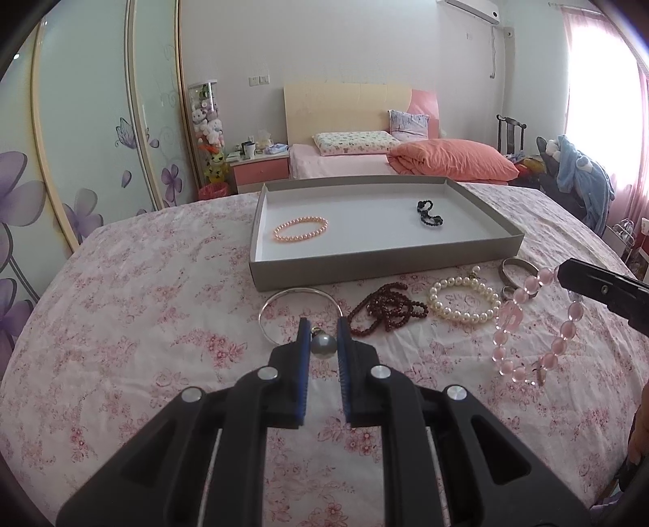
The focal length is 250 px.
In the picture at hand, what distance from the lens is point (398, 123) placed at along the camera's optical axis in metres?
1.899

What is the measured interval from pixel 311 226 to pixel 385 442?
11.28 inches

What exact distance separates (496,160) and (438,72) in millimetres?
1527

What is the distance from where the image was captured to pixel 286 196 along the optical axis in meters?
0.378

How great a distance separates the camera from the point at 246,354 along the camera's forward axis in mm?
178

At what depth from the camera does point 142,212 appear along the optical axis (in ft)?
3.701

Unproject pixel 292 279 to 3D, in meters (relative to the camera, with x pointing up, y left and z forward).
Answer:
(-0.014, 0.029, 0.226)

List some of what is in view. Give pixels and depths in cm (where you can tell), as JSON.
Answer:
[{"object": "pink bead bracelet", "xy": [535, 324]}, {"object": "white pearl bracelet", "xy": [464, 300]}, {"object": "grey pearl pendant", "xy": [323, 346], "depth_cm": 12.0}, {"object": "silver bangle", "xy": [302, 312]}, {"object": "grey tray", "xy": [365, 265], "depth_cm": 22.7}]

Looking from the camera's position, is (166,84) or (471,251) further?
(166,84)

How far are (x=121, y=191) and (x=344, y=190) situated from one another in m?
1.212

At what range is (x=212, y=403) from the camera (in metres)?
0.067

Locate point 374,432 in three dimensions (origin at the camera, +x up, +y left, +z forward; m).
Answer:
(-0.105, -0.032, 0.128)

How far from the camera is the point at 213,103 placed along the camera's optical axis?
1.559 metres

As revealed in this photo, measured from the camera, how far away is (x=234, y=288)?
23.7 cm

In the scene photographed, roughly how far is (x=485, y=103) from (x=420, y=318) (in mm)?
3202

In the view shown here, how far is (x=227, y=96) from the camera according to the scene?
1.669 meters

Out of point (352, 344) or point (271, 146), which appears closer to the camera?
point (352, 344)

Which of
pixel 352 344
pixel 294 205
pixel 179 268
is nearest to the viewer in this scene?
pixel 352 344
